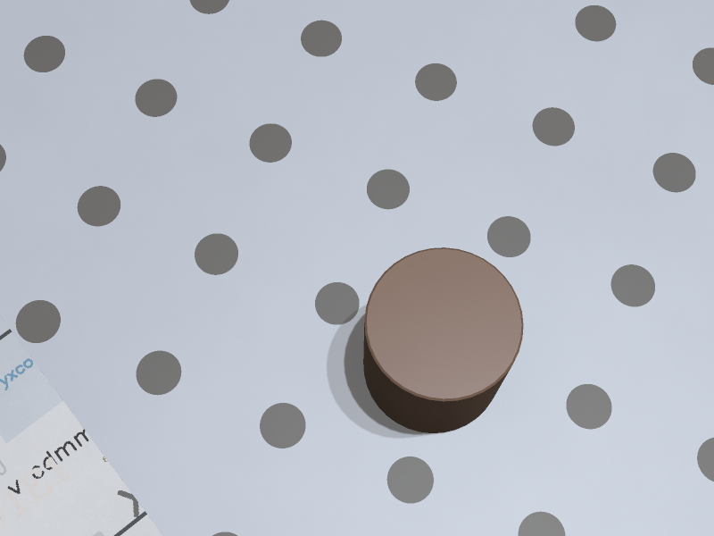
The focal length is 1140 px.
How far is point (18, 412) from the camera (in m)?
0.391
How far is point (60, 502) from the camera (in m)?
0.381
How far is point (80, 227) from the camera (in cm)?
41.2
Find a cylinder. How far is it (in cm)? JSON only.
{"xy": [439, 339], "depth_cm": 34.0}
